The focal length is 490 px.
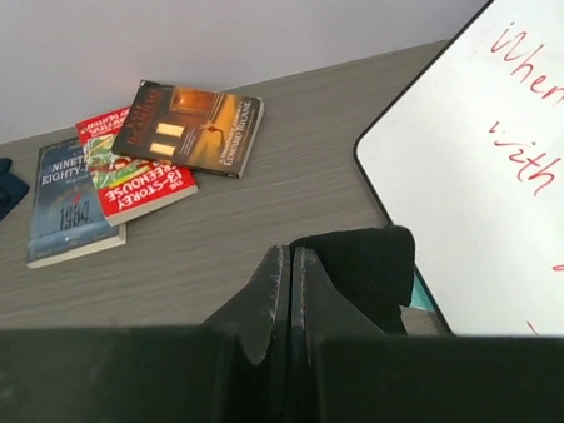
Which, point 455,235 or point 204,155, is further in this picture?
point 204,155

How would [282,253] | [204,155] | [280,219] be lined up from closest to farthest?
[282,253] < [280,219] < [204,155]

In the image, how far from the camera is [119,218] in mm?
672

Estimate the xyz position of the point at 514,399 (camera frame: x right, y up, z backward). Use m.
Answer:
(0.015, -0.012, -0.032)

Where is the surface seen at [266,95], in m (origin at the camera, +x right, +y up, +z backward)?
(-0.023, 0.181, -0.764)

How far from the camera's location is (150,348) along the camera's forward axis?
0.035m

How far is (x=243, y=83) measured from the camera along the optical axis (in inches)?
30.79

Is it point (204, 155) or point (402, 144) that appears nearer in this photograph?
point (402, 144)

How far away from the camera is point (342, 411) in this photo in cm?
3.4

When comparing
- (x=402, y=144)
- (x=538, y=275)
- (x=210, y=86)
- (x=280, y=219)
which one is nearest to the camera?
(x=538, y=275)

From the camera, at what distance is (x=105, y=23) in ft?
2.194

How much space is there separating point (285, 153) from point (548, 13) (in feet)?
1.201

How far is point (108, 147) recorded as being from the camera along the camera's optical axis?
73.4 cm

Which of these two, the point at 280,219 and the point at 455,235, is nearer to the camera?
the point at 455,235

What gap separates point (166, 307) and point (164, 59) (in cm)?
36.2

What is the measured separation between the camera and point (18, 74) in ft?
2.395

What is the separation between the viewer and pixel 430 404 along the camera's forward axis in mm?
32

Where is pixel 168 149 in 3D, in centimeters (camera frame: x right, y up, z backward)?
(-16.4, 8.9, -71.1)

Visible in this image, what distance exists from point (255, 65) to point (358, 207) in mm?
287

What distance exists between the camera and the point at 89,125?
76.0cm

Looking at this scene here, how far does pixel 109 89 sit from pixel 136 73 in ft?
0.189

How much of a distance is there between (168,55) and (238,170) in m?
0.207

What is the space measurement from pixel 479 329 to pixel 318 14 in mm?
468
